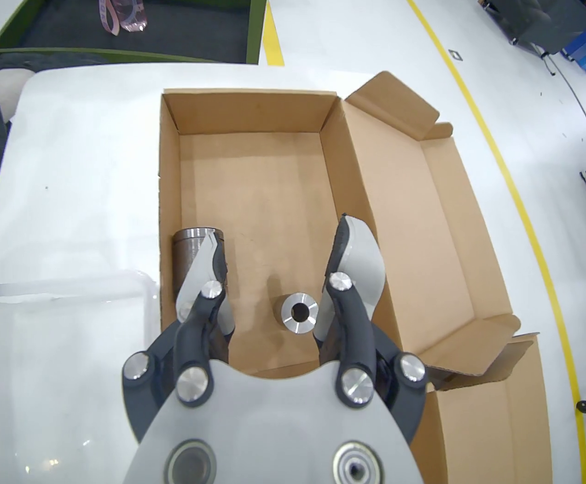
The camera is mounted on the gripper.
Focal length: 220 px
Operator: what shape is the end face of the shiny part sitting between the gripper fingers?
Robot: It's round with a round hole in the middle, like a ring.
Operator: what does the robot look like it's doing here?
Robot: It looks like it's picking or placing metal parts in an open cardboard box.
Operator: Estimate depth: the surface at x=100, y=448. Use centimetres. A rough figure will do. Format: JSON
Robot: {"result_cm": 20}
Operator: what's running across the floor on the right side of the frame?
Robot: a yellow floor line
